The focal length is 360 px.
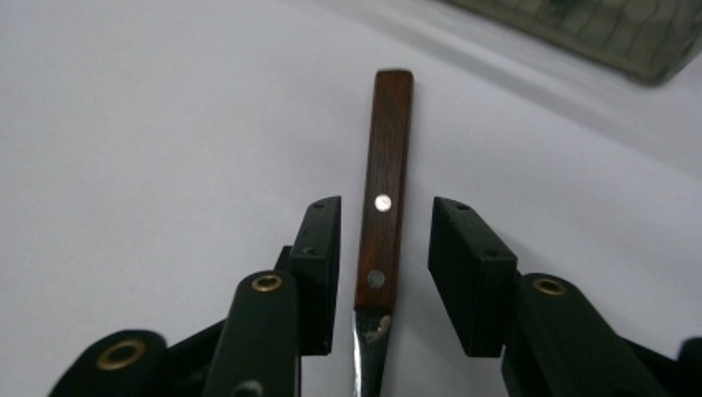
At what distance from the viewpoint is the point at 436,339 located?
4.70 inches

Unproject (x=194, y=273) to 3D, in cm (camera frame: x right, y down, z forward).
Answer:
(-5.6, 2.7, 12.8)

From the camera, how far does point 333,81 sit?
0.155 metres

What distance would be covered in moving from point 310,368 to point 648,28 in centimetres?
16.8

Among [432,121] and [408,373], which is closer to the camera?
[408,373]

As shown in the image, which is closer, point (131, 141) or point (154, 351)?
point (154, 351)

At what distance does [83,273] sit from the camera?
13.2cm

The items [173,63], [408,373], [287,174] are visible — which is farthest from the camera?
[173,63]

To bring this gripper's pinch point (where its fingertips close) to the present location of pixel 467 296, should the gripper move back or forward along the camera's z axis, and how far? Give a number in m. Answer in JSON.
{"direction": "back", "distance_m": 0.037}

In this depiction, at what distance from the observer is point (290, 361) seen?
5.0 cm

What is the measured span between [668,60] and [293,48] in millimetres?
150

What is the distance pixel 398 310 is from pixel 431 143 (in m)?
0.067

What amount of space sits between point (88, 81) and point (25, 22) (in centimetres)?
6.4

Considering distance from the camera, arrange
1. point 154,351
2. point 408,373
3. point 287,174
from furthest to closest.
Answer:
point 287,174, point 408,373, point 154,351

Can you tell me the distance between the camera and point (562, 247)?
0.415 feet

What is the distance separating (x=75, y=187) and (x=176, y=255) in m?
0.058

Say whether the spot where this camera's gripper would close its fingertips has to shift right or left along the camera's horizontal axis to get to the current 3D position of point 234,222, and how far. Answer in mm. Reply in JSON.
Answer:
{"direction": "left", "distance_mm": 52}

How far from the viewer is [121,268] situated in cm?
13.2

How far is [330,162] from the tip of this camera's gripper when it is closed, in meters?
0.038

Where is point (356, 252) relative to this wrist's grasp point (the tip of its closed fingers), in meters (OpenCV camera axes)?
(-0.007, 0.013, 0.015)

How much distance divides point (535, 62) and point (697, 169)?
0.072m

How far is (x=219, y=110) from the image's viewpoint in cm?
15.6

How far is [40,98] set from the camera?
0.554ft

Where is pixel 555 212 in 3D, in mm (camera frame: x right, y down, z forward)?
(74, 5, 130)

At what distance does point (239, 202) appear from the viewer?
13.8 cm

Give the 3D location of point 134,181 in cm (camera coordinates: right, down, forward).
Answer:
(-8.8, -0.7, 14.6)

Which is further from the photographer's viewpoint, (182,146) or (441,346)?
(182,146)
